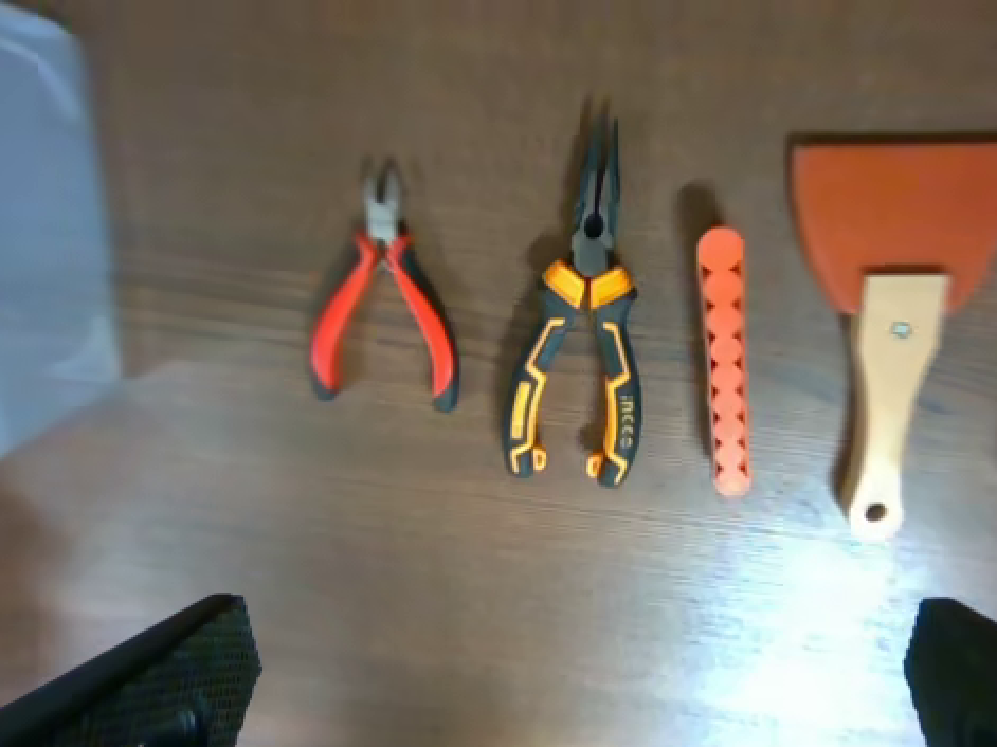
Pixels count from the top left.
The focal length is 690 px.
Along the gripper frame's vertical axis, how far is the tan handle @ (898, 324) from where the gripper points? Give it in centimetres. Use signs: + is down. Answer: 3.0
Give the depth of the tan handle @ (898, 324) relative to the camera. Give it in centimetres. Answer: 29.6
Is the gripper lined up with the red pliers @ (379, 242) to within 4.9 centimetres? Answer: No
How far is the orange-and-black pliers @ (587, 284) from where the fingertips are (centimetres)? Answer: 21.6
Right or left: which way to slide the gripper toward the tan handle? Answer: right
